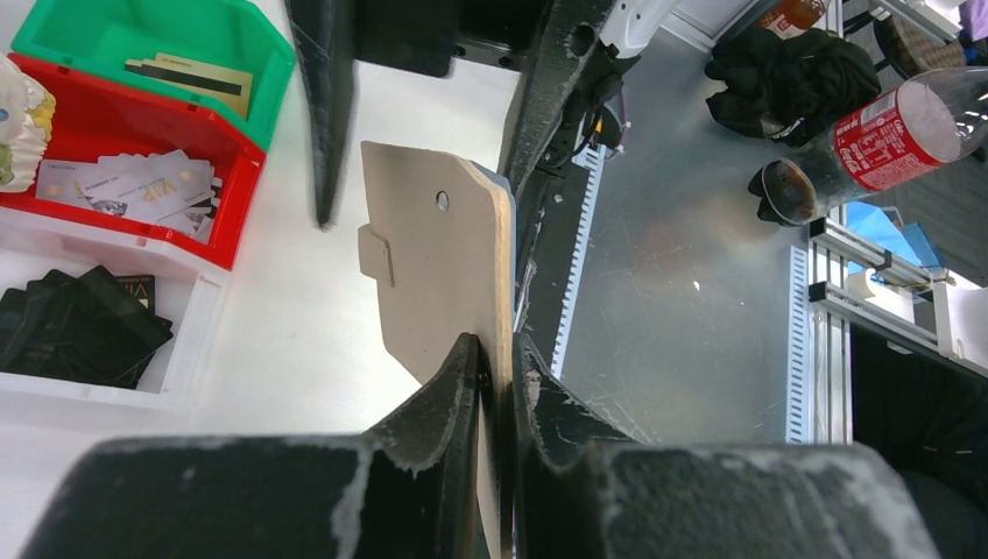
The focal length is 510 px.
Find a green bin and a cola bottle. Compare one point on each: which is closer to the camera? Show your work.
Green bin: at (87, 35), depth: about 44.9 cm
Cola bottle: at (917, 128), depth: about 55.2 cm
Comparison: 44.9 < 55.2
Closer to the camera: green bin
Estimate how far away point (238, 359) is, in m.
0.44
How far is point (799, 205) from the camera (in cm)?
72.1
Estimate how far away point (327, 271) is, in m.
0.49
